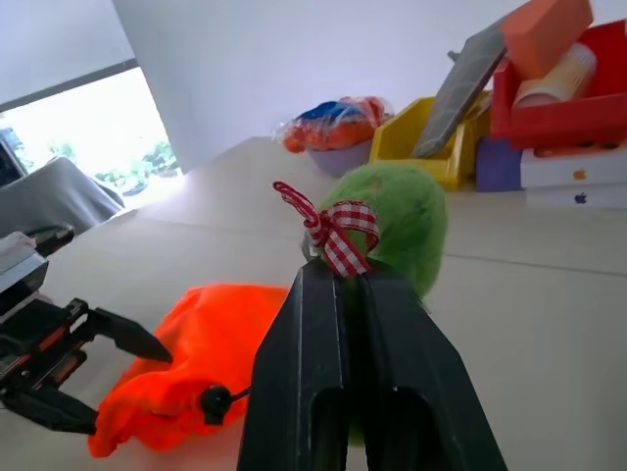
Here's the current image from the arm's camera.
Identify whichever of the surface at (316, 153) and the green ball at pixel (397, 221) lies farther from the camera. The surface at (316, 153) is further.
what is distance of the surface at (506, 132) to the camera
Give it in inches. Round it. 15in or so.
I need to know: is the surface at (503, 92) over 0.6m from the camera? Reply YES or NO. NO
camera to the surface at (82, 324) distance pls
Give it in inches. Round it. Roughly 11in from the viewpoint.
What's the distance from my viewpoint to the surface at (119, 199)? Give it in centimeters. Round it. Estimated at 111cm.
